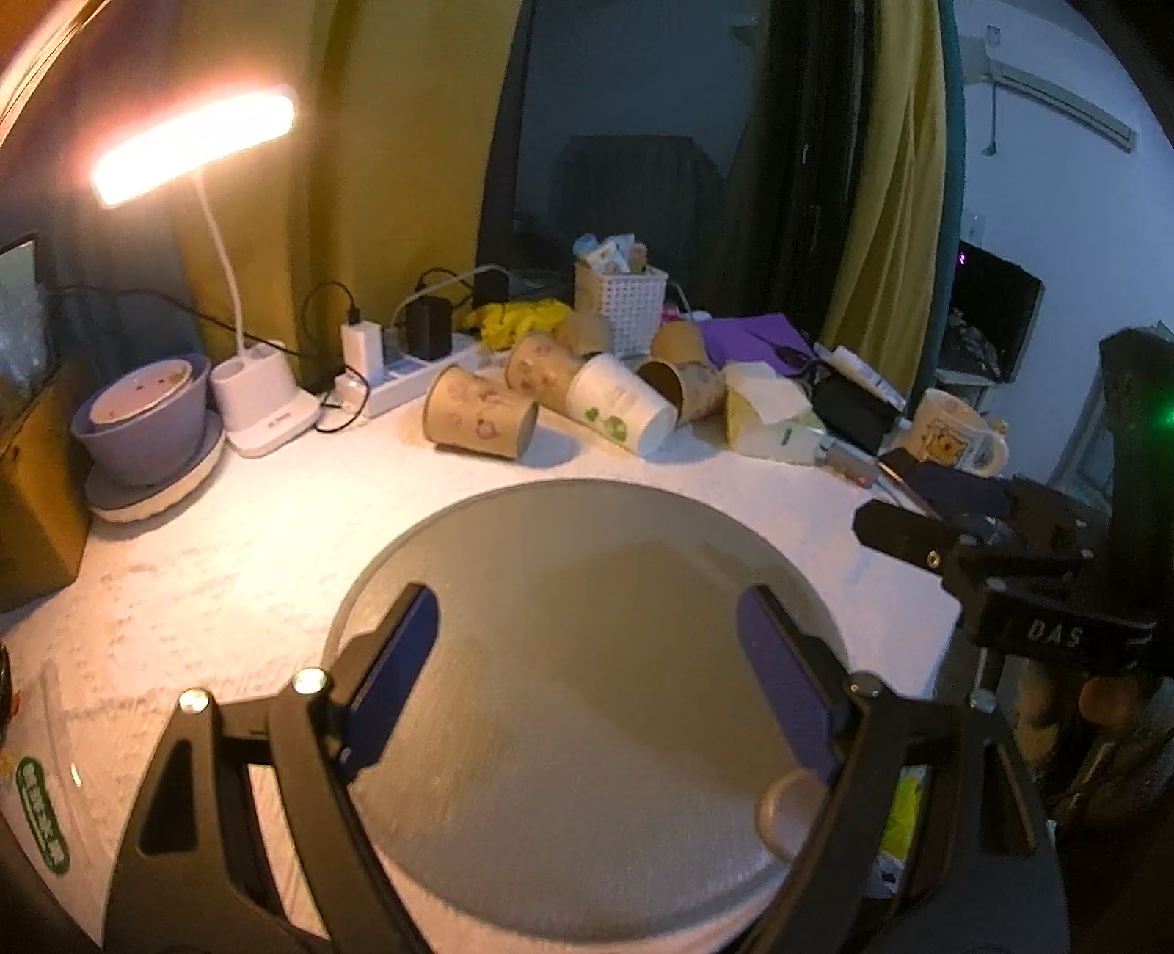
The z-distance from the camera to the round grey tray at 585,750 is 7.4in.
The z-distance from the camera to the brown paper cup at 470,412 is 13.8in.
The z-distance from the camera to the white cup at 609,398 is 15.1in.
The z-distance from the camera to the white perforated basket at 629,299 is 21.1in.
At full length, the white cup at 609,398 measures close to 3.8in.
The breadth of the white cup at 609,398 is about 2.3in.
